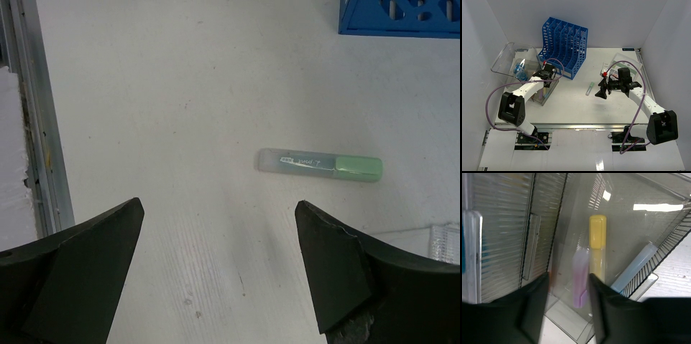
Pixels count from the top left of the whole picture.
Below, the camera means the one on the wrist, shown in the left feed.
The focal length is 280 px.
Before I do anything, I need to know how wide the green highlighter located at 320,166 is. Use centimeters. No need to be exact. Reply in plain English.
Looks like 2 cm.
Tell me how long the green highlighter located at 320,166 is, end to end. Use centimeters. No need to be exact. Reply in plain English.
I'd put the green highlighter located at 320,166 at 12 cm.
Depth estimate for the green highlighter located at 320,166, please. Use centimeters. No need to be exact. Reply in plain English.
Close to 27 cm.
